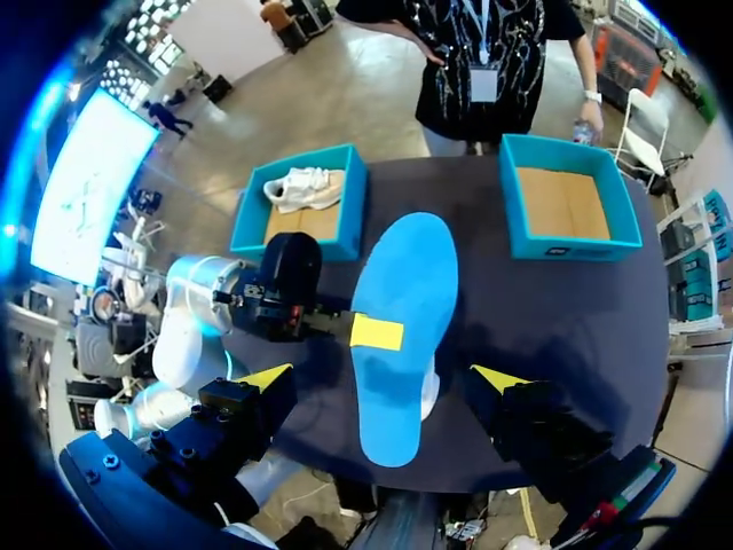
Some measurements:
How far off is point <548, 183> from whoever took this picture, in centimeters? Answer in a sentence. Point <548, 183> sits 55.1 cm from the camera.
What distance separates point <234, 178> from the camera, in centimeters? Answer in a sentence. The photo places point <234, 178> at a depth of 214.3 cm.
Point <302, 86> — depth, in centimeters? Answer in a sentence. The distance between the lens and point <302, 86> is 229.8 cm.
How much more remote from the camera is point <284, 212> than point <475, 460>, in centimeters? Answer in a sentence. The camera's distance to point <284, 212> is greater than its distance to point <475, 460> by 28.6 cm.
